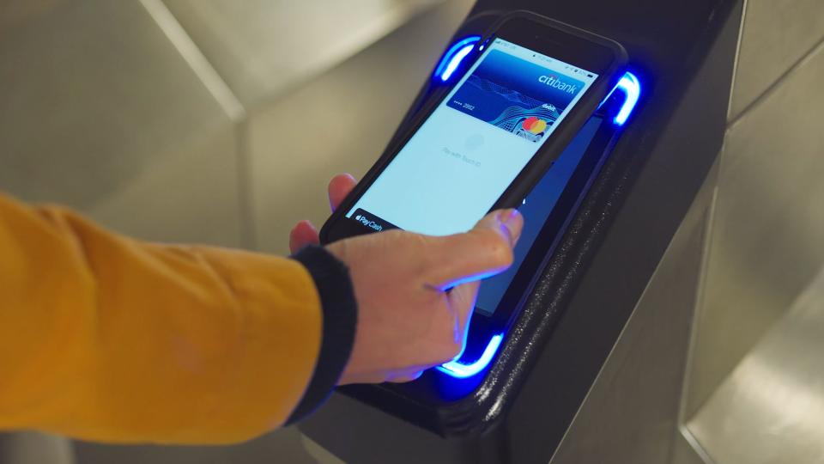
the smartphone at [485, 132] vs pixel [796, 272] nearer camera	smartphone at [485, 132]
range the smartphone at [485, 132] to the black phone case at [541, 155] (cm)	3.0
further back: the black phone case at [541, 155] or pixel [316, 201]	pixel [316, 201]
spatial distance pixel [316, 201] to pixel [495, 230] (cm)	23.1
d(pixel [772, 41], pixel [796, 272]) (cm)	13.4
